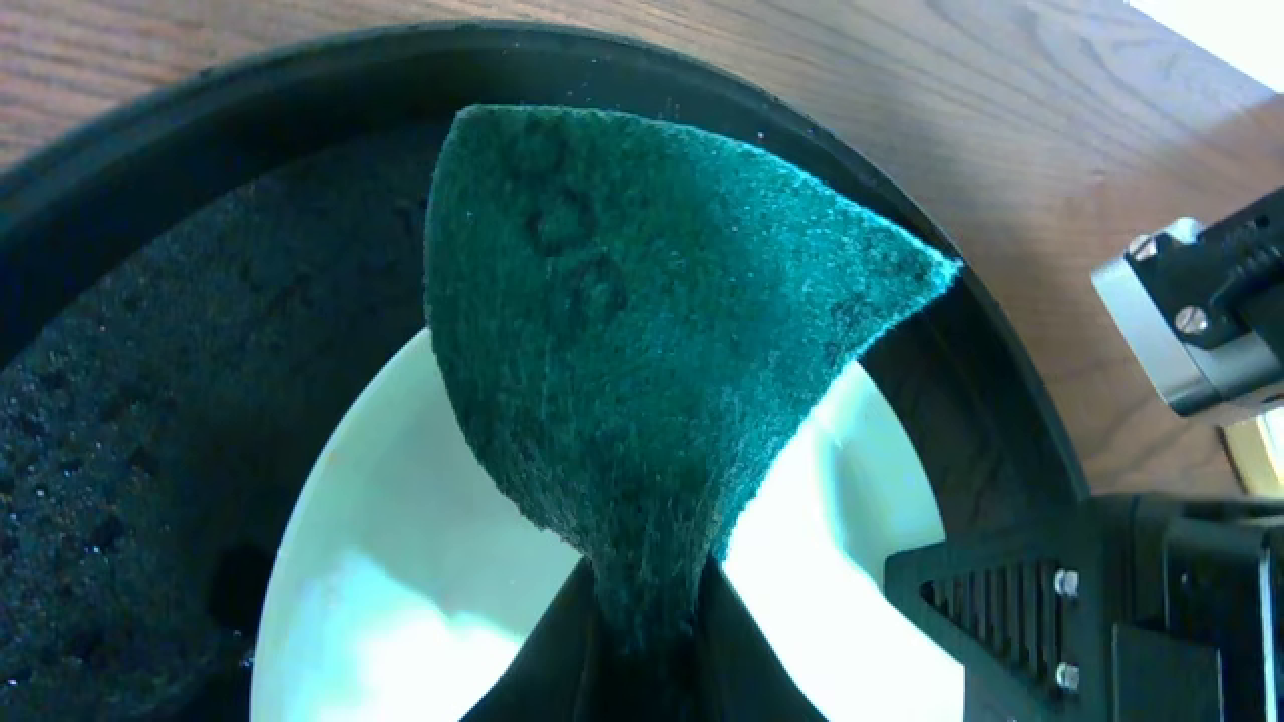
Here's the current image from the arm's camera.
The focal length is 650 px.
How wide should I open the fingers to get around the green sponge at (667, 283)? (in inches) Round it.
Best guess: 2 in.
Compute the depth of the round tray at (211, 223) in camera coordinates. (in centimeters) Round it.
Roughly 14 cm.
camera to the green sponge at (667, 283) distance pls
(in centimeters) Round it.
Approximately 8 cm.
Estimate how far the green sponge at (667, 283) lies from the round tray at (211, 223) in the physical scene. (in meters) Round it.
Best guess: 0.12 m.
